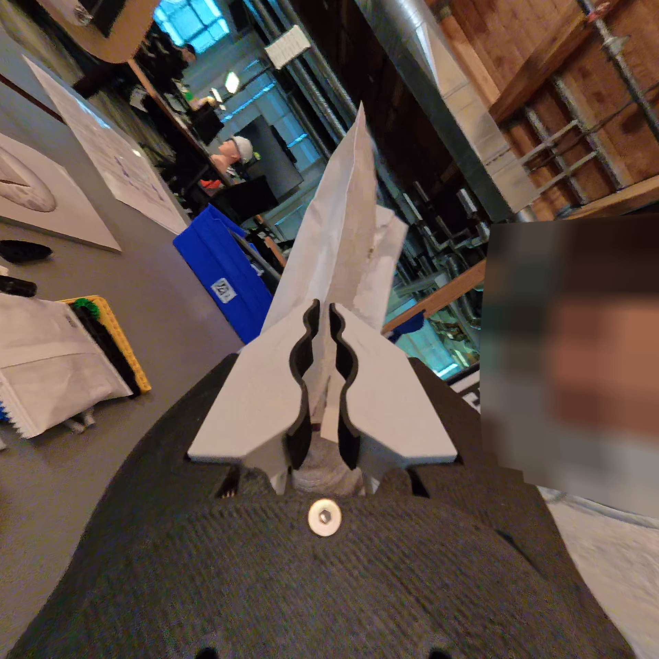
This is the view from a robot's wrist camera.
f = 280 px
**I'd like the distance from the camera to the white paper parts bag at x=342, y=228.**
14.7 cm.

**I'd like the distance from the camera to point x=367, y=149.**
15.4 cm.

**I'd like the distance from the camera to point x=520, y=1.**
219.4 cm.

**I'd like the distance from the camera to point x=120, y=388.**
22.1 cm.

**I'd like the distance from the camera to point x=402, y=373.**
8.8 cm.

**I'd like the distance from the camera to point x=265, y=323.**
15.5 cm.

